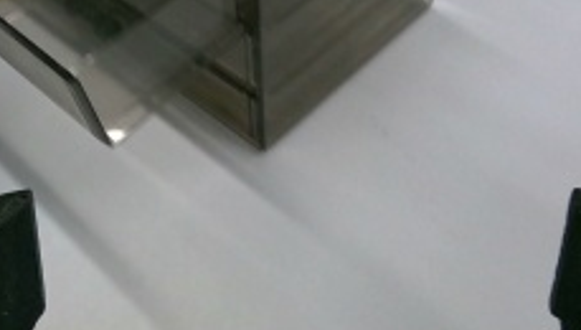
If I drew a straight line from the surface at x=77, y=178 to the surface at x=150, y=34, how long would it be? Approximately 11 centimetres
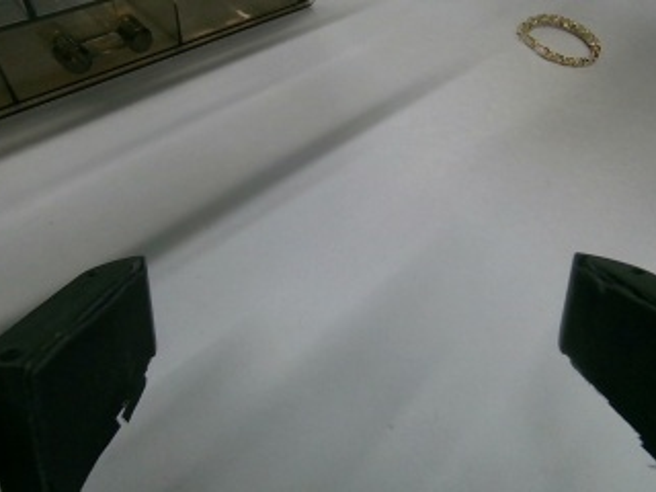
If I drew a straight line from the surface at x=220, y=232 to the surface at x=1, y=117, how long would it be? Approximately 10 centimetres
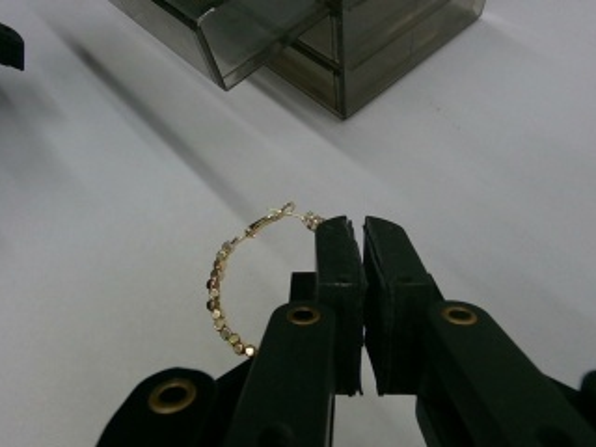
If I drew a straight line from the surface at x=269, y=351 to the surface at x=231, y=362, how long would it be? Approximately 13 centimetres
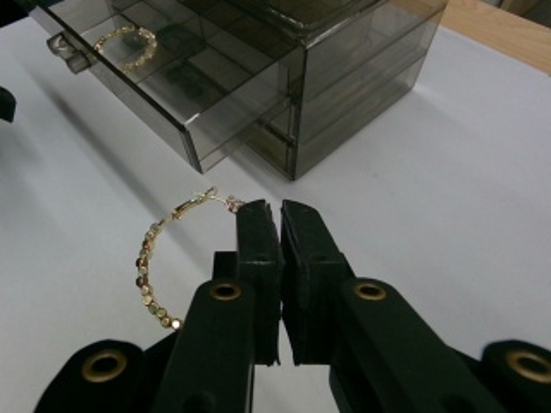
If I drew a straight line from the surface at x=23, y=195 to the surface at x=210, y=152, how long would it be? Approximately 17 centimetres
